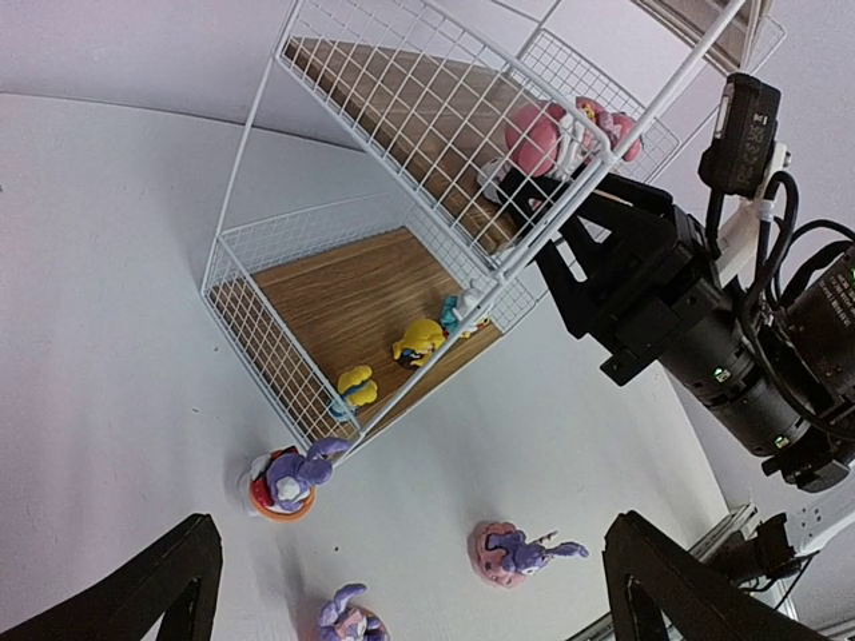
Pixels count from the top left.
Operator: Determine whether the toy lies to the left or right of the gripper fingers in image coordinates.
Robot: right
Operator: The spot occupied by the toy located at (x=505, y=560) is where the figurine located at (x=422, y=339) needs to end up; what move in the camera's left/right, up/down and forward/back directions gets it there? Answer in cm. Roughly is fine. Positive means right and up and forward.
Robot: 7, -18, -7
